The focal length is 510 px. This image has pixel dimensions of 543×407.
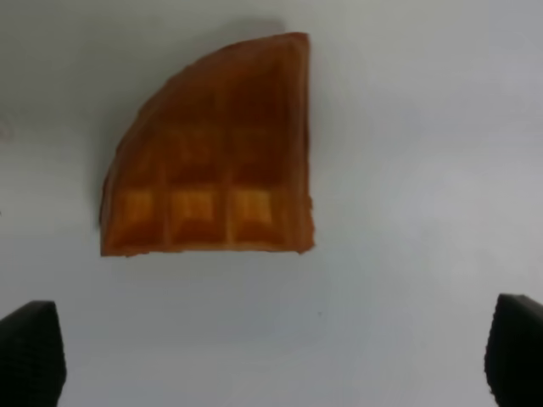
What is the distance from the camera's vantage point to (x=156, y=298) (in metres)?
0.196

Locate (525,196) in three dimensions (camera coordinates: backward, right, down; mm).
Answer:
(-183, 91, -4)

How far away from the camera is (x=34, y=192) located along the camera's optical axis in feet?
0.609

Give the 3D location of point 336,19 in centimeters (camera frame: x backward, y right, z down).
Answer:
(-17.1, 2.2, -6.2)

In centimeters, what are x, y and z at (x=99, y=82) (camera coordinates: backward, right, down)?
(-17.8, -5.9, -4.3)

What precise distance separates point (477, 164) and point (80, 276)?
151 mm

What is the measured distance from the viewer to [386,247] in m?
0.187

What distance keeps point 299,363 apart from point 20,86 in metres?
0.141

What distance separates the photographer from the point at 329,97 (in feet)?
0.580

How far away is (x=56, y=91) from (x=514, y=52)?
15.6cm

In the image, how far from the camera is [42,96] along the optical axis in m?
0.178

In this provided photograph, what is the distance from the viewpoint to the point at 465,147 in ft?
0.587

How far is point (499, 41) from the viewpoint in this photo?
0.562 ft

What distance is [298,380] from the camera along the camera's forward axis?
7.75 inches

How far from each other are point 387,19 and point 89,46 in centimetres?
10.0

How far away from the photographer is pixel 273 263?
0.193 metres

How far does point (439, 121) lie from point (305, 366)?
102mm
